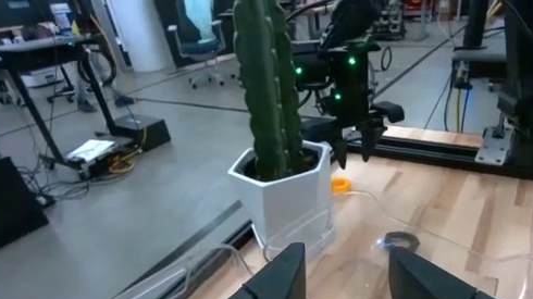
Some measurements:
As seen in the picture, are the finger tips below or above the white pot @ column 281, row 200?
Below

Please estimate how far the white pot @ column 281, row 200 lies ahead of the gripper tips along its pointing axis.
33.0 centimetres

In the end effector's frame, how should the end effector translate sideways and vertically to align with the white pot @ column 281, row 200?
Left by 6.1 centimetres / down by 10.2 centimetres

